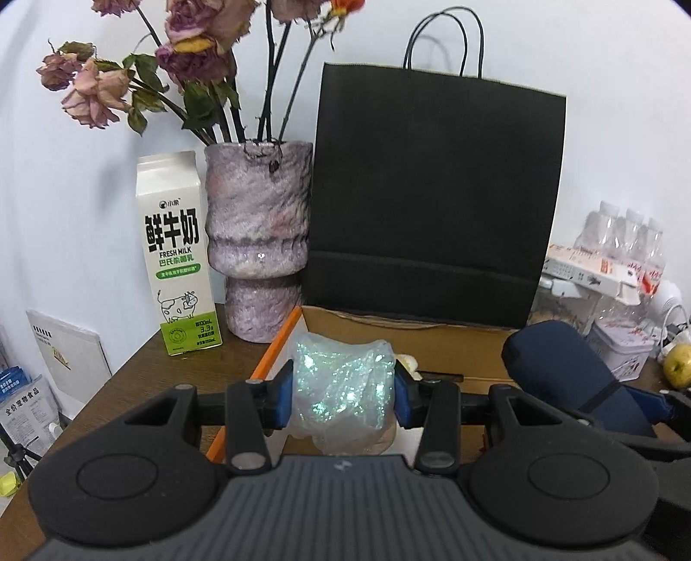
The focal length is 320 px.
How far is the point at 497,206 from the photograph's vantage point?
11.22 inches

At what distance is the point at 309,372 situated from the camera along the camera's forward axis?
0.429 feet

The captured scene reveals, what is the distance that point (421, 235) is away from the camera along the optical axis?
315 mm

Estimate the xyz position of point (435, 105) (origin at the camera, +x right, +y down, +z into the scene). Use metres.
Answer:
(0.088, -0.174, 0.264)

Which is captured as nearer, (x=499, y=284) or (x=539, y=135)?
(x=539, y=135)

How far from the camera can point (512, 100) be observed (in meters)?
0.240

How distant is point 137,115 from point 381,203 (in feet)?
0.877

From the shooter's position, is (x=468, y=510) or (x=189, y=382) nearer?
(x=468, y=510)

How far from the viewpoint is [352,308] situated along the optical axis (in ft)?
1.164

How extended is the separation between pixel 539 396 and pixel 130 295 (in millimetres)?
670

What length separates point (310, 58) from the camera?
0.347 meters

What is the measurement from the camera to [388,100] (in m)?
0.271

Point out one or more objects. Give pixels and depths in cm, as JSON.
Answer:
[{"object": "blue case", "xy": [557, 371], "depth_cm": 14.3}, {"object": "milk carton", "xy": [177, 254], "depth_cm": 31.3}, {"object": "crumpled iridescent plastic bag", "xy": [341, 390], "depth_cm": 12.6}, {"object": "black paper bag", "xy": [436, 207], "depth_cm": 30.1}, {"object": "open cardboard box", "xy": [432, 341], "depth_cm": 32.9}]

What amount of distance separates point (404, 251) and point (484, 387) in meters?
0.179

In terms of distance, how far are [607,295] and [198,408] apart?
1.275 ft

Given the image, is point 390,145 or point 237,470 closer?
point 237,470

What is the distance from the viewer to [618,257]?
355 millimetres

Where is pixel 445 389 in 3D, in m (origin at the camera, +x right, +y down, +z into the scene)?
(0.033, 0.033, 0.097)
